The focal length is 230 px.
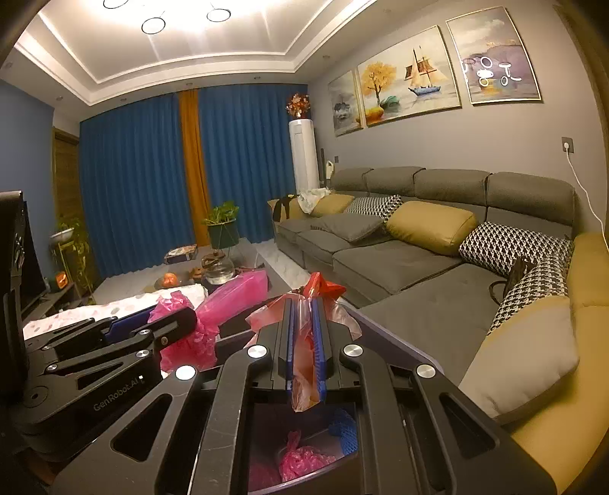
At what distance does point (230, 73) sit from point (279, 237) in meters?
2.361

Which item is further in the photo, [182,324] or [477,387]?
[477,387]

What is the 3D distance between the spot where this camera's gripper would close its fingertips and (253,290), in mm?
67

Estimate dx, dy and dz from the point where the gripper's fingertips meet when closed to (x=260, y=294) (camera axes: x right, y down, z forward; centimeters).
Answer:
(-3.5, 0.0, 5.7)

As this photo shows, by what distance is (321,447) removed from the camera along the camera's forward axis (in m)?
0.337

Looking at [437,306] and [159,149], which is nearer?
[437,306]

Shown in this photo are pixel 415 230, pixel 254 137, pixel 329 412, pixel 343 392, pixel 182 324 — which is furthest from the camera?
pixel 254 137

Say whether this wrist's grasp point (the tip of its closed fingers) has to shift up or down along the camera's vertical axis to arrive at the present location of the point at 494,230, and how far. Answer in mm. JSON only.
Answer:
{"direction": "up", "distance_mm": 136}

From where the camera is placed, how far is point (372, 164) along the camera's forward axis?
2463 millimetres

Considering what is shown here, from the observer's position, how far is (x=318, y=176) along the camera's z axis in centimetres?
332.3

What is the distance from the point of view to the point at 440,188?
1483 millimetres

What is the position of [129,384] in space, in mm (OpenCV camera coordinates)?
(-69, 54, 63)

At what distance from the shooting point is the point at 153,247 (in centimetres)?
289.9

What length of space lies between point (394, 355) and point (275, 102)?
12.444ft

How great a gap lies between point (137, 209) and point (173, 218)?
0.574m

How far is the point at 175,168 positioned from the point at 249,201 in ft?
3.998

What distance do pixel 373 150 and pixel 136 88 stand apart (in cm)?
315.6

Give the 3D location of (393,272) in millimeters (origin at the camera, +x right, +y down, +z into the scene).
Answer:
(471, 122, 1162)

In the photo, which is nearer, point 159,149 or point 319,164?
point 159,149

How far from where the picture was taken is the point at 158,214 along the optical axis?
2835mm

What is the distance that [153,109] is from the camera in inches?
96.10

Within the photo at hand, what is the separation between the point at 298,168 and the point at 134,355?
3457mm

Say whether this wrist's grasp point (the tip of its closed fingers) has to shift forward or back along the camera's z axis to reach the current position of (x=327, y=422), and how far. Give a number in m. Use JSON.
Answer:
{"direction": "forward", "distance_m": 0.251}

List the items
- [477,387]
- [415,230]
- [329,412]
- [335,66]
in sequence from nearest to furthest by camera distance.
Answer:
1. [477,387]
2. [329,412]
3. [415,230]
4. [335,66]

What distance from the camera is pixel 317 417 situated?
0.371m

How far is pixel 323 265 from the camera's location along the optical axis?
1.762 m

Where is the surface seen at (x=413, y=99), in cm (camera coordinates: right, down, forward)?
(99.8, -135.5, 164.6)
